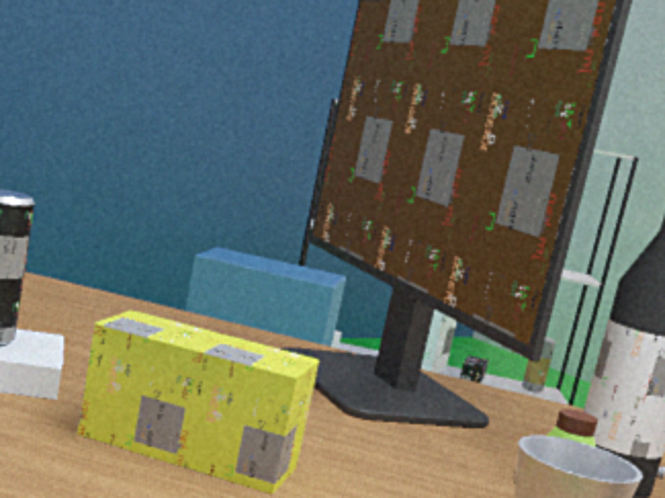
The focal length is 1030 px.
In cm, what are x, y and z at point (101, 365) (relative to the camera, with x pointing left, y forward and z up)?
(18.1, 79.3, -9.1)

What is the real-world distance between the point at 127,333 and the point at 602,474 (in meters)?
0.372

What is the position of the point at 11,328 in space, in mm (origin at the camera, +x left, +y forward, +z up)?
(285, 894, -70)

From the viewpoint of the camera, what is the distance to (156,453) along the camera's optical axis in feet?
2.589

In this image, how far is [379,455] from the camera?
0.915 metres

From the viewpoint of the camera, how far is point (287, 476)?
31.84 inches

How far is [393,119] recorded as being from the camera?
46.46 inches

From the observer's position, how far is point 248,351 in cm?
80.3

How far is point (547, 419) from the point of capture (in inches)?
45.94

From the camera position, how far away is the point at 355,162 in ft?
4.121

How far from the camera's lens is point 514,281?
0.931 meters

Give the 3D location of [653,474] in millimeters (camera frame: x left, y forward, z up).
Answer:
(-290, 957, -205)

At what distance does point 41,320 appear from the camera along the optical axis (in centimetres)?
112.6
